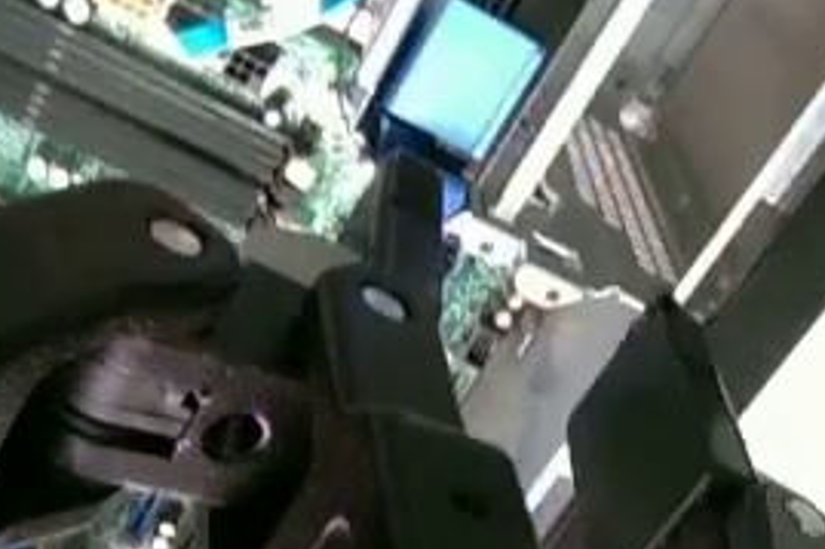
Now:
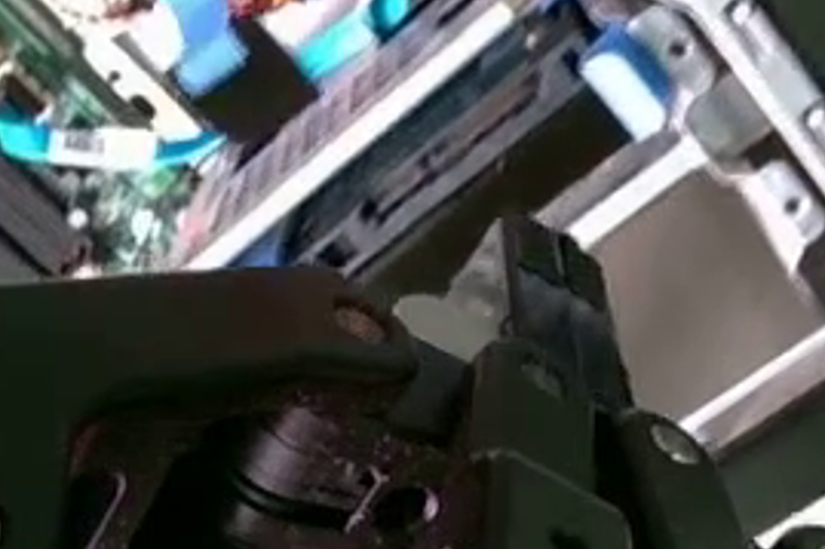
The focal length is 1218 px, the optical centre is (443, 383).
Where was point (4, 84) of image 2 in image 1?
[172, 13]
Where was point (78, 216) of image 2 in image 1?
[271, 117]
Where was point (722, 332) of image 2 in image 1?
out of view
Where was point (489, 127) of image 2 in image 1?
out of view
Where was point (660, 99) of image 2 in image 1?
out of view
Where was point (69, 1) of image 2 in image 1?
out of view
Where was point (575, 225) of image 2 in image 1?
out of view
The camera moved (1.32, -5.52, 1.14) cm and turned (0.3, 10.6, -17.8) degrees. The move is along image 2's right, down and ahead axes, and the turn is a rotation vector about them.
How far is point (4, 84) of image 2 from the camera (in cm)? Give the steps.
Same point in image 1: (172, 13)
Lens distortion: small
Corrected for the turn = (172, 13) rotated by (-0.3, -10.6, 17.8) degrees = (63, -103)
Disparity in y = -103 - 84 = -187 px
Pixels from centre = -103 - 383 = -486 px
Depth = (focal length · move down - pixels from centre · move ahead) / disparity = (1218 · (-5.52) - (-486) · 1.14) / (-187) = (-6723.36 - (-554.04)) / (-187) = -6169.32 / (-187) = 33.0 cm
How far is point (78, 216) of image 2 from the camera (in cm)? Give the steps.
Same point in image 1: (271, 117)
Lens distortion: small
Corrected for the turn = (271, 117) rotated by (-0.3, -10.6, 17.8) degrees = (130, 37)
Disparity in y = 37 - 216 = -179 px
Pixels from centre = 37 - 383 = -346 px
Depth = (focal length · move down - pixels from centre · move ahead) / disparity = (1218 · (-5.52) - (-346) · 1.14) / (-179) = (-6723.36 - (-394.44)) / (-179) = -6328.92 / (-179) = 35.4 cm
